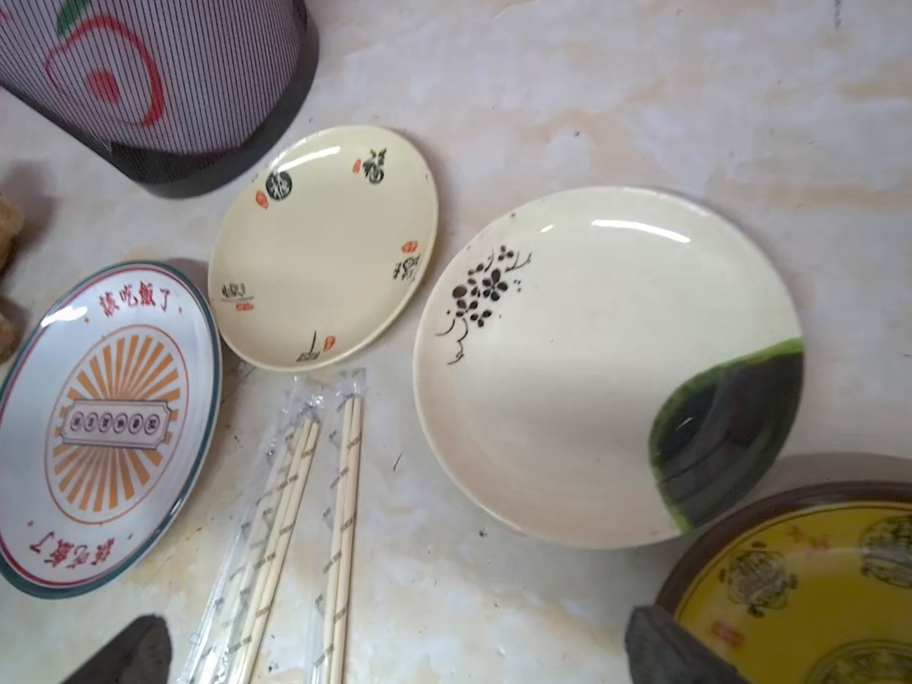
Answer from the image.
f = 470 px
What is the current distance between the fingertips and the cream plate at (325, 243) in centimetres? ~24.6 centimeters
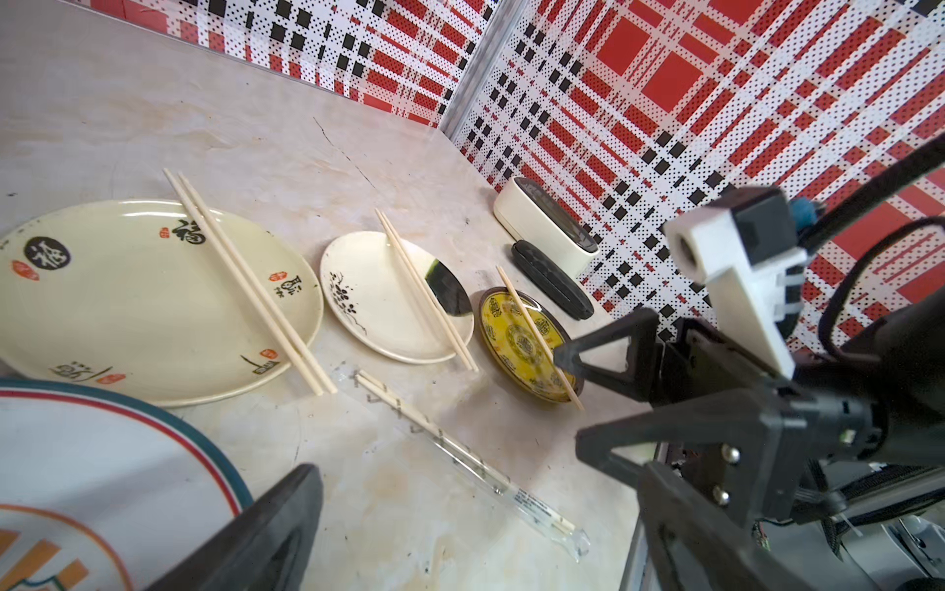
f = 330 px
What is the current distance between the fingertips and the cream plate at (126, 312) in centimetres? ~21.8 centimeters
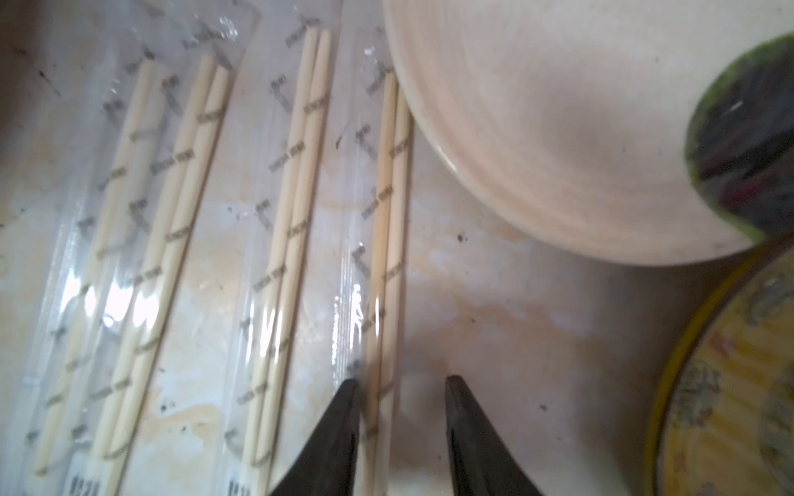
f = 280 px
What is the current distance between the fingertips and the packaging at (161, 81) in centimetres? ~13.1 centimeters
